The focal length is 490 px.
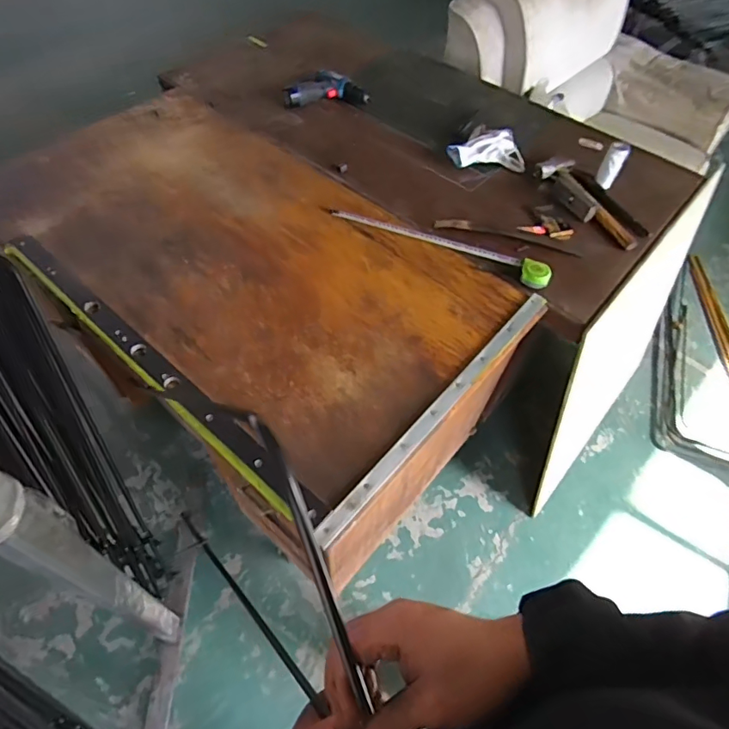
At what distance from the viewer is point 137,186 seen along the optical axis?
1125 millimetres

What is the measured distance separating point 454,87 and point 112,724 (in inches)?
76.59

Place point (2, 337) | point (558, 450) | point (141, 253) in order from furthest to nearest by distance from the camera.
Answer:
point (558, 450), point (141, 253), point (2, 337)

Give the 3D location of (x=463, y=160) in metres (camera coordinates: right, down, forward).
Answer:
(0.249, -0.512, 1.236)

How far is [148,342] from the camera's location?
887mm

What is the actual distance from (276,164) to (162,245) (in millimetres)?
352

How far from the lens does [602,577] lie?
1540 millimetres

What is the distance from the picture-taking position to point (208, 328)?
92.4 cm

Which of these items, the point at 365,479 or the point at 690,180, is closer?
the point at 365,479

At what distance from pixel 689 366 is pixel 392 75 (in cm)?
147.3

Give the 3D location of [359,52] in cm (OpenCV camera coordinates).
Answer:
(-1.5, -92.7, 146.3)

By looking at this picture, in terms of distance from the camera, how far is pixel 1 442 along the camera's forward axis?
78.3 centimetres

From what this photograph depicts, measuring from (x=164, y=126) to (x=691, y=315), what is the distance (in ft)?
6.551

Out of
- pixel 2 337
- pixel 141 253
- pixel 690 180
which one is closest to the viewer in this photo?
pixel 2 337

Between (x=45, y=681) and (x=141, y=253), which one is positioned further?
(x=45, y=681)

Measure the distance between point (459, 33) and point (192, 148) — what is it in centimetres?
101.0

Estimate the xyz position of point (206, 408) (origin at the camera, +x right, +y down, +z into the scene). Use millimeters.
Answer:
(-266, 75, 815)

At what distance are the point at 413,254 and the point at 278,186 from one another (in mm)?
382

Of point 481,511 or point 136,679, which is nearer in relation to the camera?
point 136,679

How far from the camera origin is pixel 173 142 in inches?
48.08

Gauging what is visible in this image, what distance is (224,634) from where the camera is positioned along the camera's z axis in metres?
1.278

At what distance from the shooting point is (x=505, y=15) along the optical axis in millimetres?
1618

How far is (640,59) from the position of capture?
2.110 m
